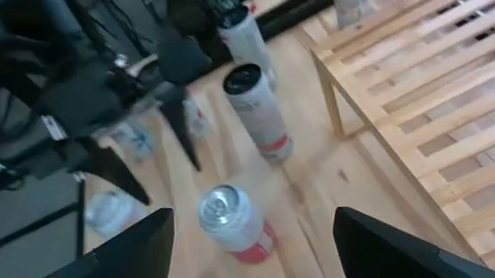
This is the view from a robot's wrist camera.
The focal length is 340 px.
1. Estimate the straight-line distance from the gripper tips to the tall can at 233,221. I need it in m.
~0.263 m
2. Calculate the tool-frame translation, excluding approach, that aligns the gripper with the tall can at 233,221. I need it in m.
left: 0.008 m, then down: 0.129 m
